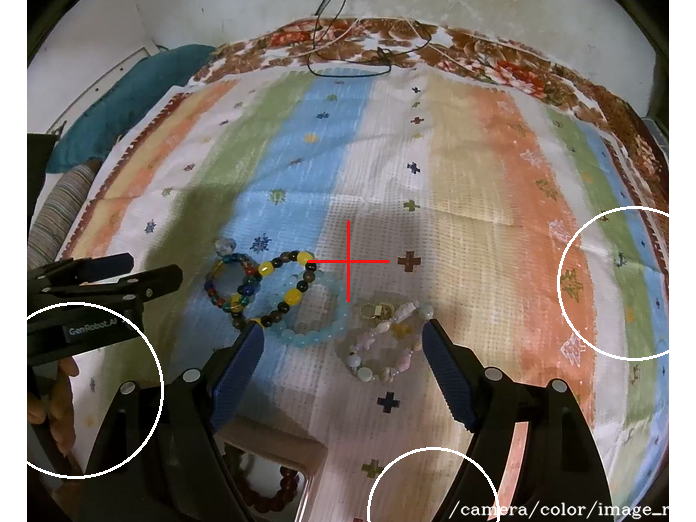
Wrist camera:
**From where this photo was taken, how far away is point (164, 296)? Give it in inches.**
around 8 inches

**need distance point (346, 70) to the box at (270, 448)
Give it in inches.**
around 24 inches

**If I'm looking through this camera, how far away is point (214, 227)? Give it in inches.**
around 10 inches

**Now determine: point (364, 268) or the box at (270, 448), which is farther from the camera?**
point (364, 268)

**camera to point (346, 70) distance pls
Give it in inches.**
around 17 inches

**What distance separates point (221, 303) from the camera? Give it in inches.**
around 8 inches

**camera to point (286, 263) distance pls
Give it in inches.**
around 9 inches

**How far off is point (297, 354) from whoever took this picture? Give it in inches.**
around 7 inches

